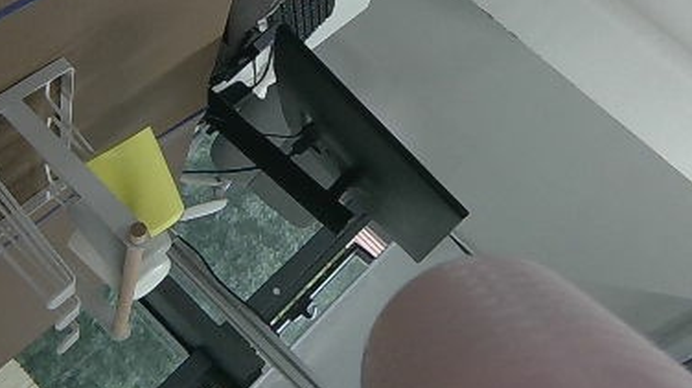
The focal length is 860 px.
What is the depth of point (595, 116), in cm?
231.6
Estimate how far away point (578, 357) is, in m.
0.168
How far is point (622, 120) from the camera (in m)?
2.278
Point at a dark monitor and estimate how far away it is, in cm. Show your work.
Location: (370, 173)
Edges: (276, 79), (436, 244)
Span in the image = sqrt((436 - 276)**2 + (244 - 79)**2) = 230 px
Physical span ~ 31.7 cm
Distance = focal length * physical span / span in the image = 860 * 31.7 / 230 = 118.5 cm
